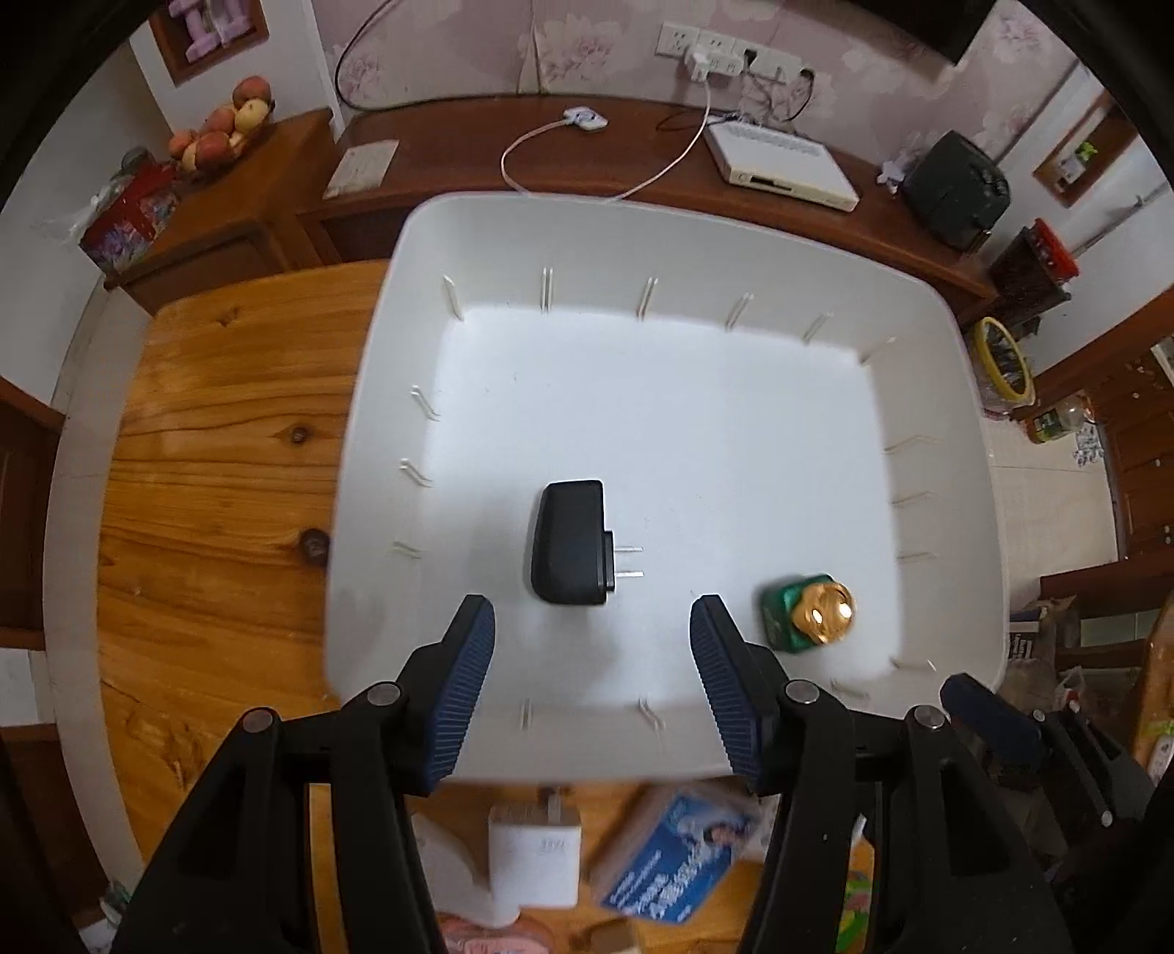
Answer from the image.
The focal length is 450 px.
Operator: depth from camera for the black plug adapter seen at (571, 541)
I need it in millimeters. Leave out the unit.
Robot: 201
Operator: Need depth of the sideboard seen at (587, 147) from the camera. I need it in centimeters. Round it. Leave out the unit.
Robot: 68
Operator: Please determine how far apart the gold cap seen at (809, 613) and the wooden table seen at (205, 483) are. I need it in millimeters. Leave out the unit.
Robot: 350
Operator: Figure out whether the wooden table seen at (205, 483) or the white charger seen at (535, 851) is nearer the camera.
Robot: white charger
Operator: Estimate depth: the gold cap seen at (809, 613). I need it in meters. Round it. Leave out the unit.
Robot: 0.19
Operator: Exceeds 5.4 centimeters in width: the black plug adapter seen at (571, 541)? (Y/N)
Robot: N
